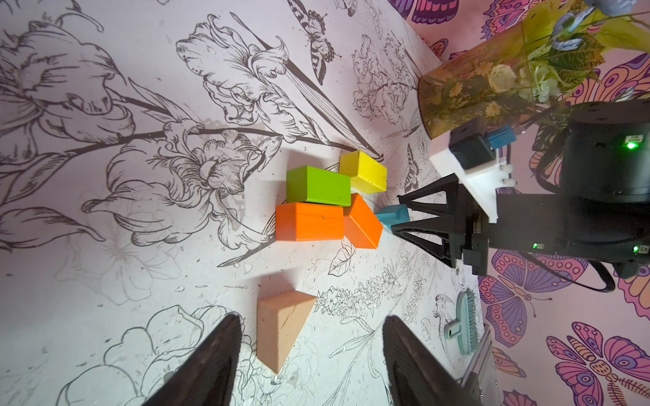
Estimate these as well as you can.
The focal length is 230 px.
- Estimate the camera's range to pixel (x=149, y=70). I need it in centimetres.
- 14.9cm
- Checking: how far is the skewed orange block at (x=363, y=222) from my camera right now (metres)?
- 0.245m
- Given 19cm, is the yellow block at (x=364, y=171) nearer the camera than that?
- Nope
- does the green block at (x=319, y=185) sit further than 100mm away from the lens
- Yep
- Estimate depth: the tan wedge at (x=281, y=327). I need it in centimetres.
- 16.5cm
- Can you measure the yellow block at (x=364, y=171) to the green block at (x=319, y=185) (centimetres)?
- 7.6cm
